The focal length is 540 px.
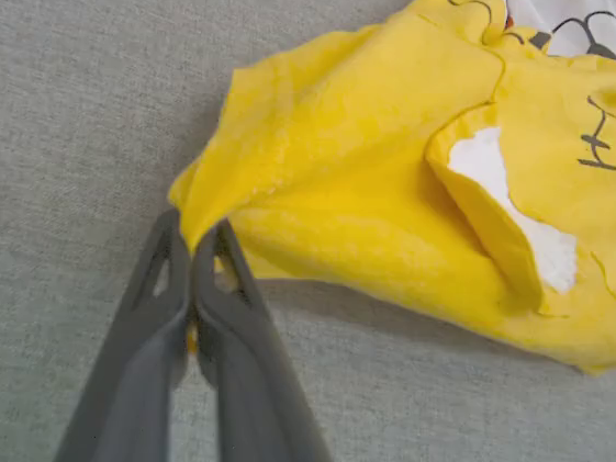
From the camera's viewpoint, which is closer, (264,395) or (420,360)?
(264,395)

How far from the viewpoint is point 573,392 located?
239 millimetres

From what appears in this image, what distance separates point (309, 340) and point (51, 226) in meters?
0.086

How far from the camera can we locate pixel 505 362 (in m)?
0.222

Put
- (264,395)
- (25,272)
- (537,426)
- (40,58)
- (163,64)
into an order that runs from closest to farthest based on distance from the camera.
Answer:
(264,395), (25,272), (40,58), (163,64), (537,426)

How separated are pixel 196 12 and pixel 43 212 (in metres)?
0.103

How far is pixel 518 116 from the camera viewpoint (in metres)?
0.265

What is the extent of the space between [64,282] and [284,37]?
0.136 m

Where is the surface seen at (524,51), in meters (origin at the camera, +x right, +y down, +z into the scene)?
(0.107, -0.092, 0.298)

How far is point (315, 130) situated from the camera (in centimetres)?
14.6

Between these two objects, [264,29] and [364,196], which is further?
[264,29]

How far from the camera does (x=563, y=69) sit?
30.4 centimetres

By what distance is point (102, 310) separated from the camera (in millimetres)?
138

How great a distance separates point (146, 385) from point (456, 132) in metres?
0.146

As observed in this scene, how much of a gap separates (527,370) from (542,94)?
132mm

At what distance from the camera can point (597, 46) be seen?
0.351m

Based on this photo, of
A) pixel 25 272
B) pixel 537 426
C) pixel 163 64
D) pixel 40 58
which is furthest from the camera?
pixel 537 426

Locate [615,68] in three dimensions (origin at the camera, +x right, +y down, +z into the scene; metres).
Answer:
(0.171, -0.094, 0.345)

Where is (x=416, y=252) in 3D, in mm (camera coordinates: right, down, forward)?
(29, 6, 164)

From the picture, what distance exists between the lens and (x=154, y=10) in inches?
7.20

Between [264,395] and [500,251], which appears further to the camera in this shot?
[500,251]

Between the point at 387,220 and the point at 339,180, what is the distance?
1.9 centimetres

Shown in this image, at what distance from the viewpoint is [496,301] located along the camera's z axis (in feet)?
0.595
